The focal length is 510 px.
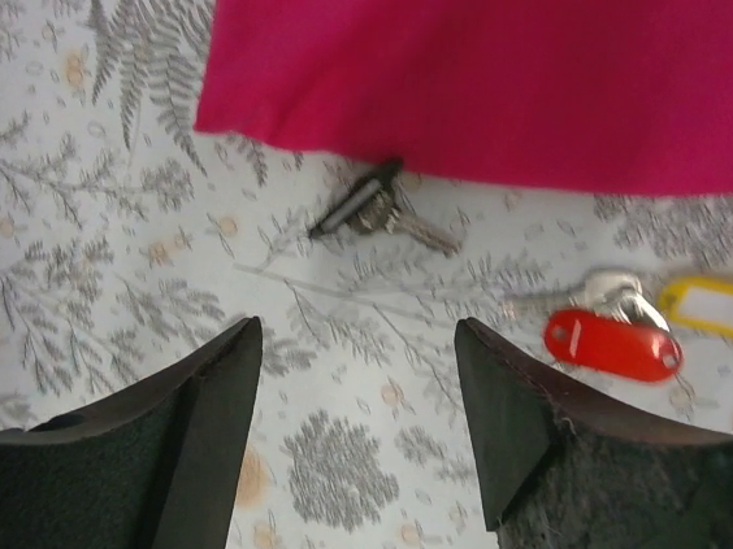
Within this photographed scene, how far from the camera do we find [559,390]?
0.091m

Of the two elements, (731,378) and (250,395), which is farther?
(731,378)

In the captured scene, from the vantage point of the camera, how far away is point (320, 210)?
22.2 centimetres

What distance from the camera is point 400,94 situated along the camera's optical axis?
0.619ft

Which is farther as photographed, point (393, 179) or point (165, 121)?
point (165, 121)

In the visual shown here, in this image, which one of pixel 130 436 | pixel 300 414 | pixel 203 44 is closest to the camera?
pixel 130 436

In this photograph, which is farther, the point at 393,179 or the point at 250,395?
the point at 393,179

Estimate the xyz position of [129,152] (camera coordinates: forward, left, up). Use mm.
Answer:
(241, 114, 59)

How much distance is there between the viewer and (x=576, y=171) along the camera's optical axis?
0.183 metres

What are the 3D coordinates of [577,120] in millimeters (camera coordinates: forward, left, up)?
(176, -74, 54)

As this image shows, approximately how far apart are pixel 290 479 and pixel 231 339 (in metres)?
0.159

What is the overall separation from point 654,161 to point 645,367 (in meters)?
0.076

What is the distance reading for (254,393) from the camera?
140 mm

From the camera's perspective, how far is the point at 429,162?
0.198 metres

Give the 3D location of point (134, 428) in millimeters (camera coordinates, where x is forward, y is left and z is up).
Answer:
(71, 33, -22)

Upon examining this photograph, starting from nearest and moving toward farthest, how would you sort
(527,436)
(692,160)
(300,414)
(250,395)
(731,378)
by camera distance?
(527,436) → (250,395) → (692,160) → (731,378) → (300,414)

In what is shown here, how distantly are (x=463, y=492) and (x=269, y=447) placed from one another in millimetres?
96

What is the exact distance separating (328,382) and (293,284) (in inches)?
1.91

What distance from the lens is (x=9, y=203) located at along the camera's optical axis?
26.6 cm

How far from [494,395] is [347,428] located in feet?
0.471

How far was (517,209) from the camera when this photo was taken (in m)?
0.201

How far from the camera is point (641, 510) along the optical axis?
0.182 ft
